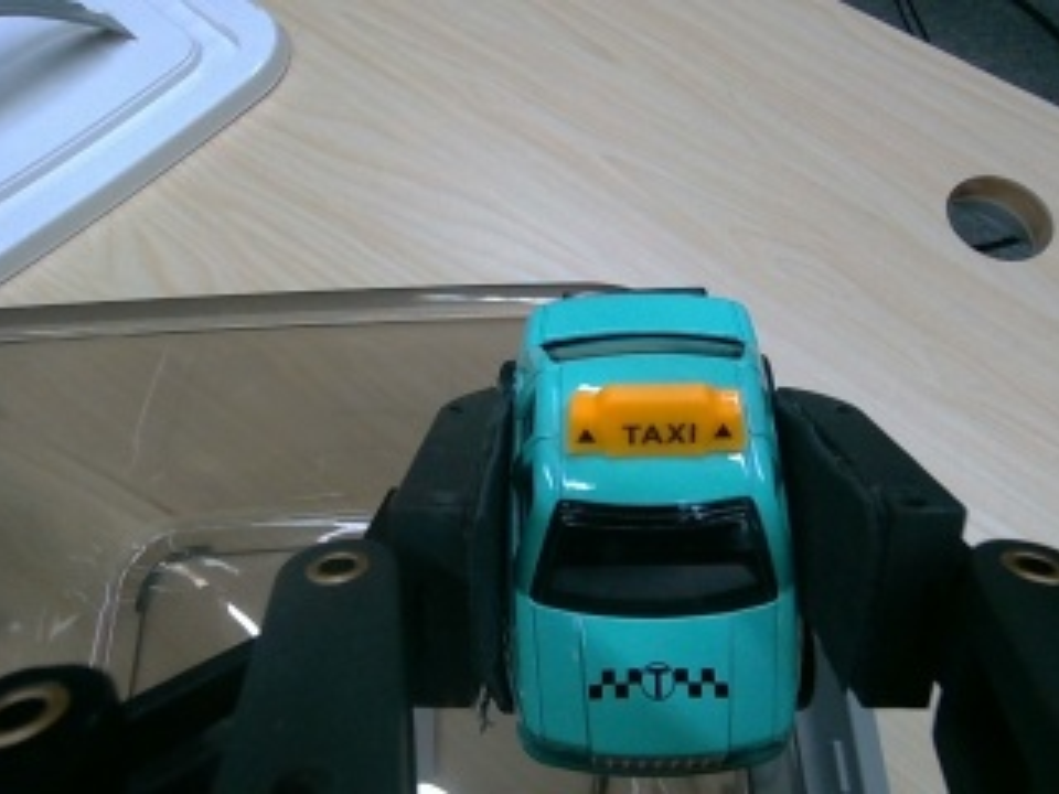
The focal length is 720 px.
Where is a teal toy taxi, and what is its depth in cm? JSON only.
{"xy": [650, 547], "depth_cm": 7.8}
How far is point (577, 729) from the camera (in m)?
0.077
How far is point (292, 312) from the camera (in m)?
0.169
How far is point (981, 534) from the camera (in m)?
0.279
